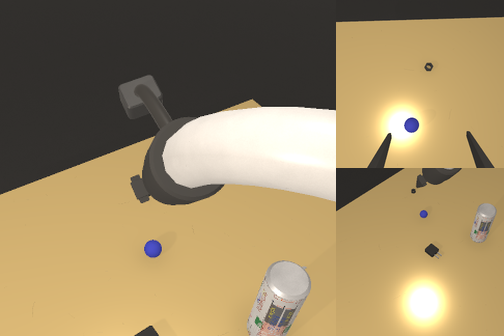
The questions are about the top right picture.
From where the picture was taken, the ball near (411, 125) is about 0.26 meters away.
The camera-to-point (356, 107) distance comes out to 0.28 meters.
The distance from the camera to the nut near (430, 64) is 0.32 meters.
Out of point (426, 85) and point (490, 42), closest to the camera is point (426, 85).
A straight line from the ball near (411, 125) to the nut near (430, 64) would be 0.13 meters long.
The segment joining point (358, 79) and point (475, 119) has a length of 0.25 meters.
